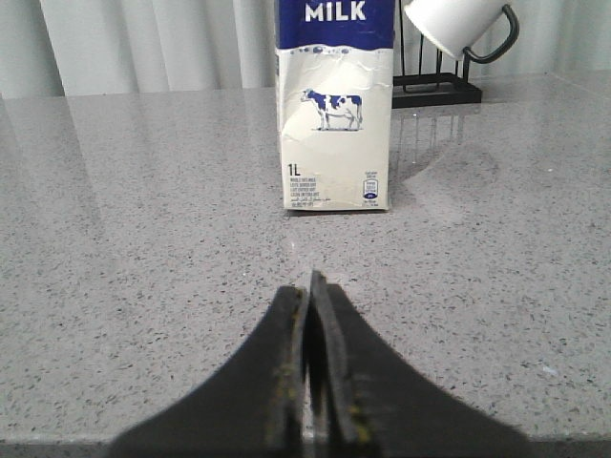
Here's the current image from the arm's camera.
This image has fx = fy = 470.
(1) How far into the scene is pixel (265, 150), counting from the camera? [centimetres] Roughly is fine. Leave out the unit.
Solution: 47
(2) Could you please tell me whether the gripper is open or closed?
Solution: The gripper appears to be closed, with its dark tips meeting at a point.
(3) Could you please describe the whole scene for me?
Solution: A blue and white milk carton with a picture of a cow stands on a speckled grey surface, with its top cut off by the edge of the photo. Behind it to the right, a white mug hangs tilted on a black rack, and there is a pale panelled wall at the back. Dark, blurry gripper tips reach in from the bottom of the view.
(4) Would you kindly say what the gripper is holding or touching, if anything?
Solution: Nothing that can be seen
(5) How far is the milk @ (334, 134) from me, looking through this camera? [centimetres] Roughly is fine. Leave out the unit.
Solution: 30
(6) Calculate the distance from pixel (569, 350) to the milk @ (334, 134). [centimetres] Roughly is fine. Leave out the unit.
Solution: 18
